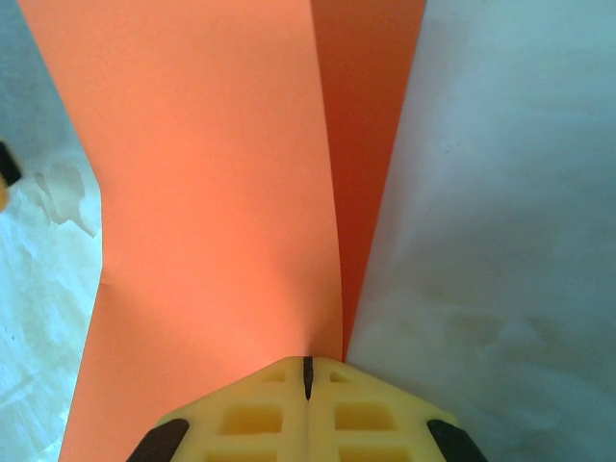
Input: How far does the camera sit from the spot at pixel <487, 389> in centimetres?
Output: About 7.1 cm from the camera.
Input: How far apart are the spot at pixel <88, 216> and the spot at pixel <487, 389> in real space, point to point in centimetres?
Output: 14.0 cm
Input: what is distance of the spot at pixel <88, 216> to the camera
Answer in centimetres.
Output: Estimated at 14.0 cm.
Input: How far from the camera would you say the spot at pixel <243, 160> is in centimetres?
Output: It's about 9.0 cm away.
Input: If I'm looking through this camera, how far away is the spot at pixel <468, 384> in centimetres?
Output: 7.3 cm or so.
